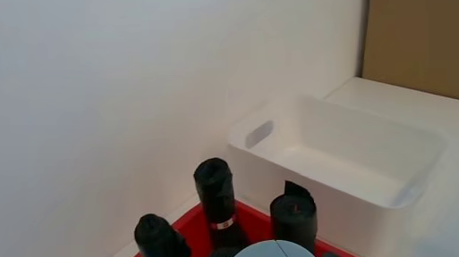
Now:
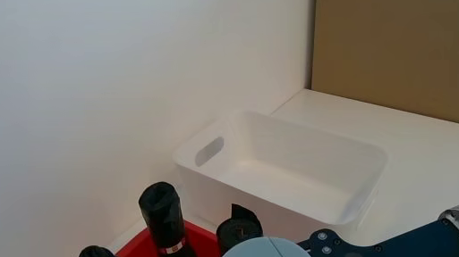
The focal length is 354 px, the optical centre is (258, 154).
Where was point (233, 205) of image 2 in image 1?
[287, 182]
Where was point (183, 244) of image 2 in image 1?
[234, 221]
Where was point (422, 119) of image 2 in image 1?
out of view
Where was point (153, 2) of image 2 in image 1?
out of view
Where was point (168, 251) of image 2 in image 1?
[219, 226]
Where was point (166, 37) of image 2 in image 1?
[222, 19]
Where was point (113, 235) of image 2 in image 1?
[165, 211]
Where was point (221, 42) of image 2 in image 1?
[274, 25]
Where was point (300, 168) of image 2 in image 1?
[350, 154]
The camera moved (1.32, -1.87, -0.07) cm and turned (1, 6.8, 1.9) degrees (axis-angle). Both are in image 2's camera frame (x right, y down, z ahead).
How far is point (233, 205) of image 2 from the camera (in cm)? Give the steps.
Same point in image 1: (287, 182)
Lens distortion: small
With the camera's turn undone = (287, 182) rotated by (-1, -6.8, -1.9) degrees = (246, 188)
Disparity in y = 188 - 205 = -17 px
Pixels from centre = 188 - 154 = 34 px
Depth = (focal length × move down - pixels from centre × move ahead) / disparity = (354 × (-1.87) - 34 × (-0.07)) / (-17) = (-661.98 - (-2.38)) / (-17) = -659.6 / (-17) = 38.8 cm
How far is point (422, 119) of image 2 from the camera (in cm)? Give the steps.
Same point in image 1: out of view, so can't triangulate
Estimated depth ≈ 85.4 cm
